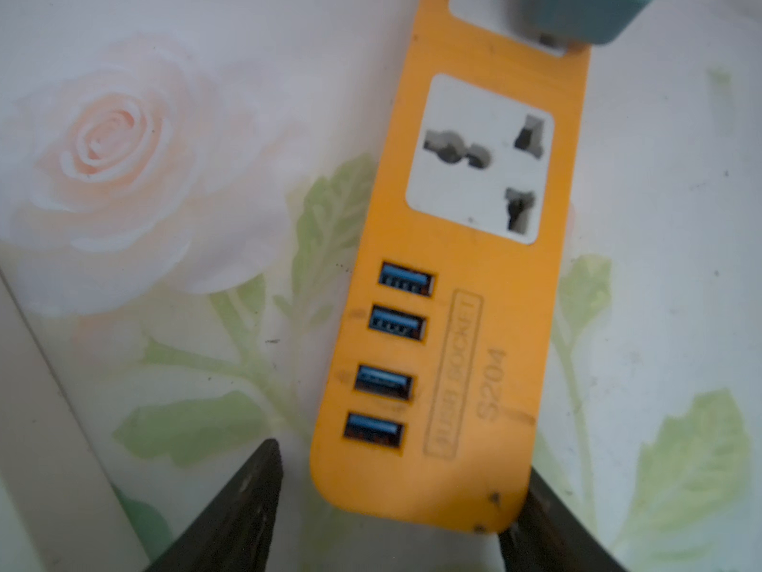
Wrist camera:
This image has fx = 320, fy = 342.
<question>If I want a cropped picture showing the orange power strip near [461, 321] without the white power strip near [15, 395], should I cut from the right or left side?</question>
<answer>left</answer>
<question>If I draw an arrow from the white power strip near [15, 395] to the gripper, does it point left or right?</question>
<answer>right</answer>
